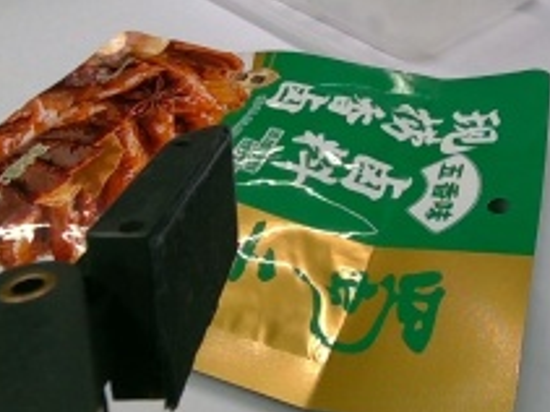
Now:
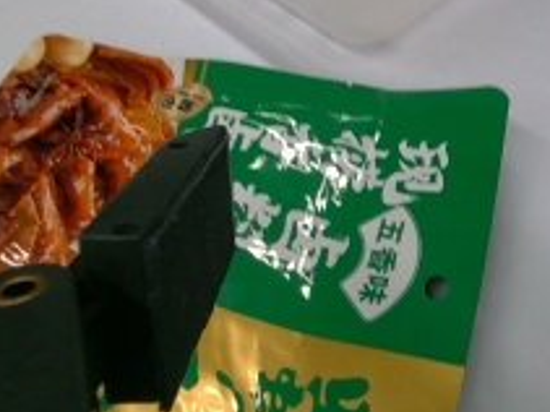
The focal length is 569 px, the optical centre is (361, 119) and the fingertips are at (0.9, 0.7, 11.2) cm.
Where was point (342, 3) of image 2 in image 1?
[400, 7]
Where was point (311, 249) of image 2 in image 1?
[377, 184]
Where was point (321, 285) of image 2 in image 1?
[388, 210]
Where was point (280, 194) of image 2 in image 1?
[347, 142]
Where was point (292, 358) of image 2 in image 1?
[363, 264]
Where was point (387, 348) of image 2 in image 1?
[457, 249]
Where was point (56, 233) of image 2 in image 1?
[139, 158]
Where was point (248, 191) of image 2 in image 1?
[319, 138]
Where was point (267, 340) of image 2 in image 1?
[338, 250]
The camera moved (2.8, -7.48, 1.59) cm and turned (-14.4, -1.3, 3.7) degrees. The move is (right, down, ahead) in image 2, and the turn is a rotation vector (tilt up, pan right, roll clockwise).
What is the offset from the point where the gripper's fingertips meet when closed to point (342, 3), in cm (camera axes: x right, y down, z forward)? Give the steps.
Same point in image 1: (400, 7)
Lens distortion: small
Without the rotation = (400, 7) rotated by (14.4, 1.3, -3.7) degrees = (404, -156)
Parallax in y = -156 - 3 = -159 px
Pixels from centre = -156 - 119 = -275 px
Depth = (focal length × move down - pixels from centre × move ahead) / parallax = (569 × (-7.48) - (-275) × 1.59) / (-159) = (-4256.12 - (-437.25)) / (-159) = -3818.87 / (-159) = 24.0 cm
Right of the camera = (x - centre x) × depth / focal length = (342 - 361) × 24.0 / 569 = -0.8 cm
Down from the camera = (y - centre y) × depth / focal length = (3 - 119) × 24.0 / 569 = -4.9 cm
From the fingertips = (right, down, depth) - fingertips = (-0.8, -4.9, 24.0) - (0.9, 0.7, 11.2) = (-1.7, -5.6, 12.8) cm
If I closed now, would that point be between the fingertips? no
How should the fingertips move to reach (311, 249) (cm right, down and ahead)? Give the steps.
Same point in image 1: (377, 184)
Lens distortion: small
Without the rotation = (377, 184) rotated by (14.4, 1.3, -3.7) degrees = (390, 39)
Parallax in y = 39 - 249 = -210 px
Pixels from centre = 39 - 119 = -80 px
Depth = (focal length × move down - pixels from centre × move ahead) / parallax = (569 × (-7.48) - (-80) × 1.59) / (-210) = (-4256.12 - (-127.2)) / (-210) = -4128.92 / (-210) = 19.7 cm
Right of the camera = (x - centre x) × depth / focal length = (311 - 361) × 19.7 / 569 = -1.7 cm
Down from the camera = (y - centre y) × depth / focal length = (249 - 119) × 19.7 / 569 = 4.5 cm
From the fingertips = (right, down, depth) - fingertips = (-1.7, 4.5, 19.7) - (0.9, 0.7, 11.2) = (-2.6, 3.8, 8.5) cm
If I closed now, would that point be between the fingertips? no
